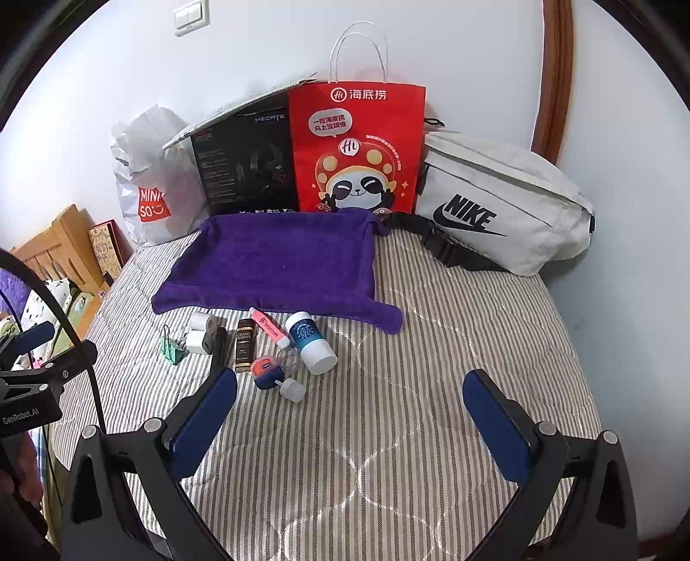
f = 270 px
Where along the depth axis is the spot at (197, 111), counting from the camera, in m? 0.43
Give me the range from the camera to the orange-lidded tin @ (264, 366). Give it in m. 0.29
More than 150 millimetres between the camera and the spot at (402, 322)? yep
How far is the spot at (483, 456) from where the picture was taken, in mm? 225
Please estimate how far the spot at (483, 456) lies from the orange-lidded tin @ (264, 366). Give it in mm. 272
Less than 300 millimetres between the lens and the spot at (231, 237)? nope
